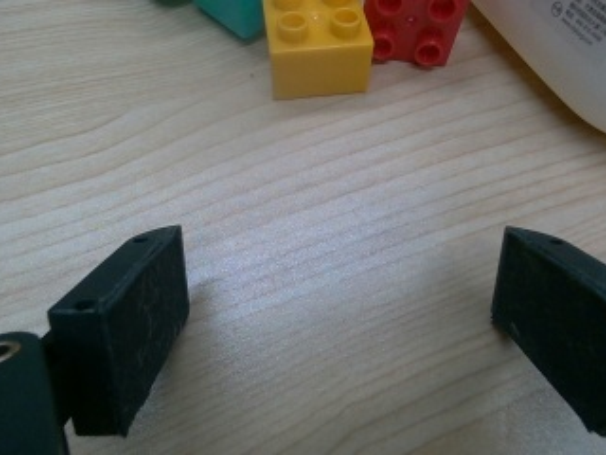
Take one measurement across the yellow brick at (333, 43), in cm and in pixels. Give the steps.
Physical size ≈ 3.1 cm
Edges: (269, 50), (371, 40)
Apparent size = √((371 - 269)² + (50 - 40)²) = 102 px
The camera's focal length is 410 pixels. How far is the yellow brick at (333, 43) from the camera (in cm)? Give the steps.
Distance from the camera = focal length × physical size / apparent size = 410 × 3.1 / 102 = 12.5 cm
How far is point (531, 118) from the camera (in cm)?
13.4
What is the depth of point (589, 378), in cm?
6.3
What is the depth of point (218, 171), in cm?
12.3
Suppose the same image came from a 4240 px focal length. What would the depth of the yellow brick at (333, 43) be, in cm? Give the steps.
Distance from the camera = focal length × physical size / apparent size = 4240 × 3.1 / 102 = 128.9 cm
